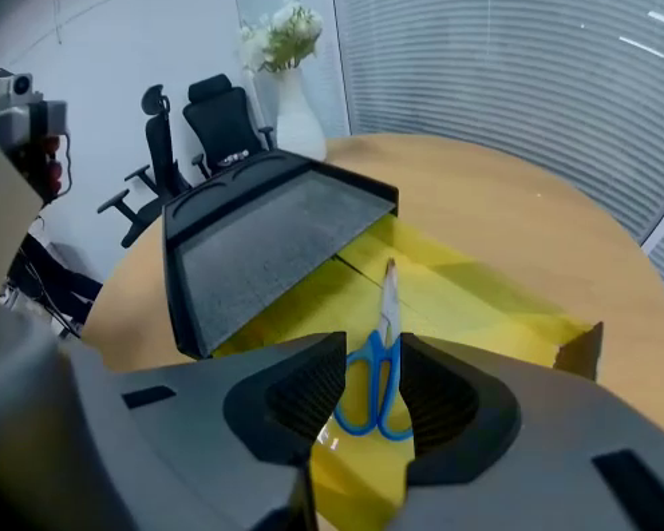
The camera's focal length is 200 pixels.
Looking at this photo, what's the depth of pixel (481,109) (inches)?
12.9 inches
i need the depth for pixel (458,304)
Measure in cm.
16.0 centimeters
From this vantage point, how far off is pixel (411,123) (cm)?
52.9 centimeters
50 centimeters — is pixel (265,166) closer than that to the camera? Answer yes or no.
Yes
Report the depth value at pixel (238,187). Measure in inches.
9.3 inches
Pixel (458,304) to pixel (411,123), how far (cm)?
63.9 centimeters
